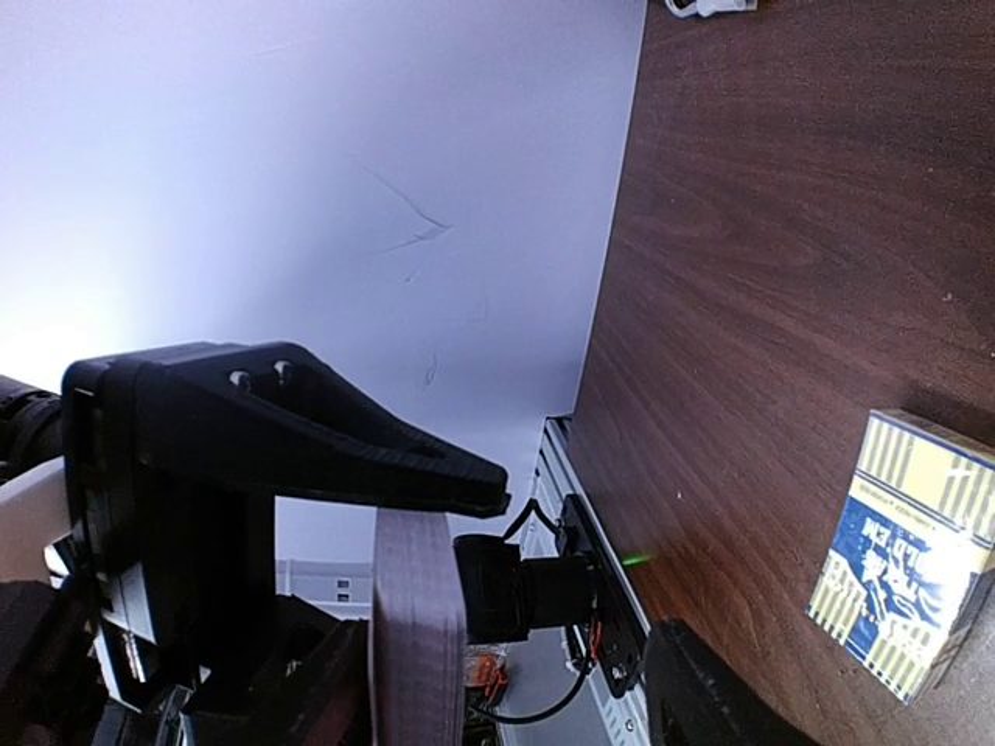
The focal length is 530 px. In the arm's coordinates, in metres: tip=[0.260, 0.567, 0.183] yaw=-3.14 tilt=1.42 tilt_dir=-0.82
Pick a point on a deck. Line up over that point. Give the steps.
Deck: at (417, 622)
Going straight down, the gripper lands at: (513, 651)
Gap right in the picture ≈ 0.023 m (measured in the arm's xy plane; from this camera angle, the point appears left of the landing spot)
Gap up in the picture ≈ 0.008 m
Picture right, in the arm's axes = (cos(yaw), sin(yaw)) = (cos(-3.14), sin(-3.14)) = (-1.000, -0.002)
Picture up, in the arm's axes = (-sin(yaw), cos(yaw)) = (0.002, -1.000)
Move = gap right × picture right + gap up × picture up = 0.023 × (-1.000, -0.002) + 0.008 × (0.002, -1.000) = (-0.023, -0.008) m
Goal = tip + move = (0.260, 0.567) + (-0.023, -0.008) = (0.237, 0.559) m
Length of the move = √((-0.023)² + (-0.008)²) = 0.024 m
Lined up before moving (within 0.02 m)? 0.024 ≥ 0.02, so no
